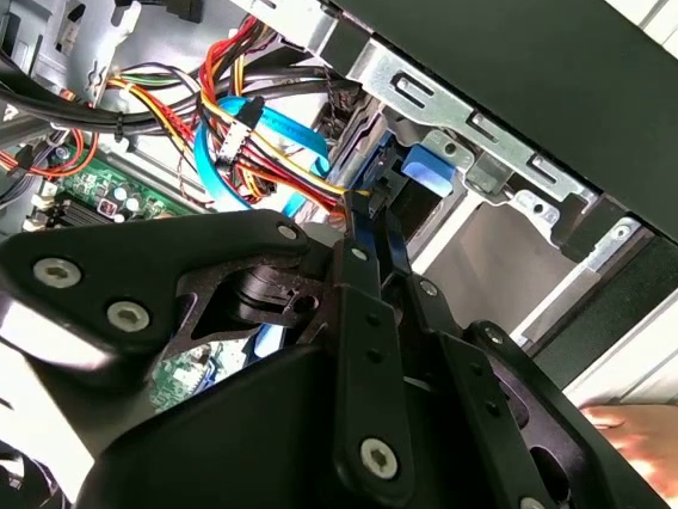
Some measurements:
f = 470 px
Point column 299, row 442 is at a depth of 7.0 cm.
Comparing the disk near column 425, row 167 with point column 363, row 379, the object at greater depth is the disk near column 425, row 167.
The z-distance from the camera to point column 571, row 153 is 13.1 cm.
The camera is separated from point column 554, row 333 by 15.7 cm.
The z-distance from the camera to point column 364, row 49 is 12.5 cm.
